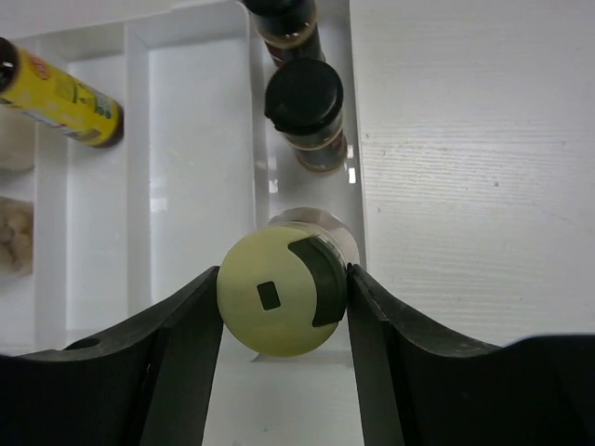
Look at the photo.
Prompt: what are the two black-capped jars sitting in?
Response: a white divided tray

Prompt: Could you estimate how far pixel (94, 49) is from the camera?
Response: about 317 mm

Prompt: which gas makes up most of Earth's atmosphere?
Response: nitrogen

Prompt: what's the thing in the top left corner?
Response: It's a bright yellow cylindrical container with a dark cap, lying at an angle.

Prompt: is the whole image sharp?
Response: No, it's a bit soft overall and the items at the left edge are blurry.

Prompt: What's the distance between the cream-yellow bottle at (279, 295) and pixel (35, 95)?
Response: about 217 mm

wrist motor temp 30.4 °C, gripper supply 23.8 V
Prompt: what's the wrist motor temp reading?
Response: The wrist motor temperature is 30.4 °C.

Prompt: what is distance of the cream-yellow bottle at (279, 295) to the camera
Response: about 129 mm

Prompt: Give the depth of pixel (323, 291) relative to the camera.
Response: about 127 mm

